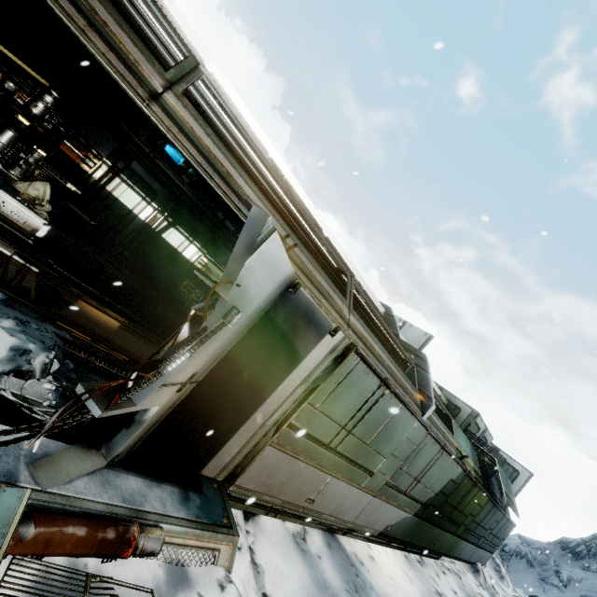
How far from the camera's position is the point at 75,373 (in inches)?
145

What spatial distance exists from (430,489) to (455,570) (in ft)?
22.8

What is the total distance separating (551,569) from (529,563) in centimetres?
172

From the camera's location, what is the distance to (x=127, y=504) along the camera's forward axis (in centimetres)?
280

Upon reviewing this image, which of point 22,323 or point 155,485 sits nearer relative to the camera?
point 155,485

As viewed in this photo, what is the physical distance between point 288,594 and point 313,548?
4.24 feet

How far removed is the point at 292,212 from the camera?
4.86 m

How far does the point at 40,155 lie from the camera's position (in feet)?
23.0

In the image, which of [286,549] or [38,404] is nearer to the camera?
[38,404]

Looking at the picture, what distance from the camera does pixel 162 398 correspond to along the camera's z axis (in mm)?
2842

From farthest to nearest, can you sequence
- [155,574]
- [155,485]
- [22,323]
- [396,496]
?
[396,496] > [22,323] > [155,485] > [155,574]

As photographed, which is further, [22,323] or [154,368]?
[22,323]

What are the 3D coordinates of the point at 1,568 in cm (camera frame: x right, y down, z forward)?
(-201, 183, 202)

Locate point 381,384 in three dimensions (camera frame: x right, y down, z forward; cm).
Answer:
(136, 142, 491)

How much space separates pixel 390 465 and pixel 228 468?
360cm

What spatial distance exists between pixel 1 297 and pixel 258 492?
15.5 feet

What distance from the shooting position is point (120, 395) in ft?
7.67

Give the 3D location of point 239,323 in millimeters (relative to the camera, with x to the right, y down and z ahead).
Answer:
(-596, 249, 3002)

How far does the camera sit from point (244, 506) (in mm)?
4391

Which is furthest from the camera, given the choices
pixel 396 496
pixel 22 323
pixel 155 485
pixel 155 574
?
pixel 396 496

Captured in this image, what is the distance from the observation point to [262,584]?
375cm

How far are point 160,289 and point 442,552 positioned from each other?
13.4m

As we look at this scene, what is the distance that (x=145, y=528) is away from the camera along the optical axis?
2707 mm
